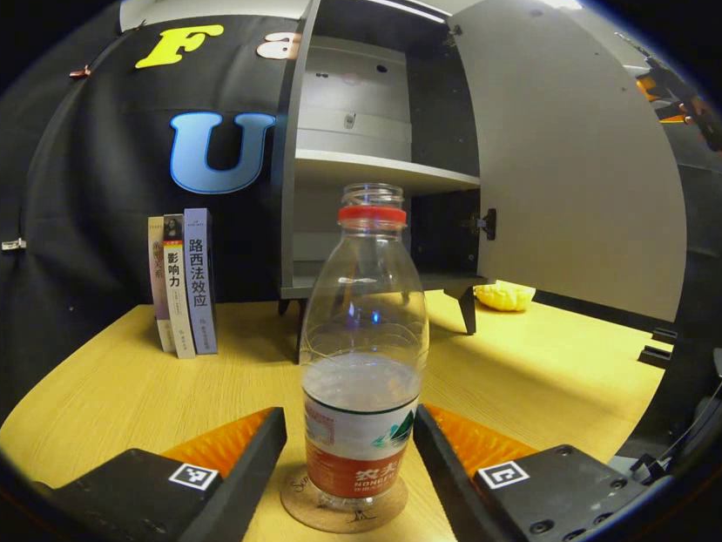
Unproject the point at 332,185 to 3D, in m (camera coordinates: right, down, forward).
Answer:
(-0.055, -0.192, 0.523)

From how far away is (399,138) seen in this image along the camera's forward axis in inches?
27.53

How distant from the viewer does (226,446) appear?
86mm

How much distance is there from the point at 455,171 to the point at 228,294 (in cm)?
66.8

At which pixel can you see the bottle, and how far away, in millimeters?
[362,328], 114 millimeters

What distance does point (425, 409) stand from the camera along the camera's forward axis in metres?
0.131

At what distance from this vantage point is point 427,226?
629 mm

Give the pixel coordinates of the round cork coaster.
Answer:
(344,515)

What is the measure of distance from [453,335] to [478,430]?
443 mm

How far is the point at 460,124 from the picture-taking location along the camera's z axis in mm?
523

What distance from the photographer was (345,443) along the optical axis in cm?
11.1

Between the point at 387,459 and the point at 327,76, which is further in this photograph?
the point at 327,76

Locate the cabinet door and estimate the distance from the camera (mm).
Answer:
(567, 153), 295 mm

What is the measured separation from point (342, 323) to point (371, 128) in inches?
28.04

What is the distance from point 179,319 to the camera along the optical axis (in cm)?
34.8

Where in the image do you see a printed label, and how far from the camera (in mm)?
(354, 454), 111 mm

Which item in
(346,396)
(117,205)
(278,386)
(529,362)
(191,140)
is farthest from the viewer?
(191,140)

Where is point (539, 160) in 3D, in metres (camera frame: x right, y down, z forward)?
(0.285, -0.200, 0.344)

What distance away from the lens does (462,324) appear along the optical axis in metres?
0.583

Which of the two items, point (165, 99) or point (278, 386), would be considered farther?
point (165, 99)

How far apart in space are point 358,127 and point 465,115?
279 mm

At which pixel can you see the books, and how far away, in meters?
(178, 284), 0.334 meters
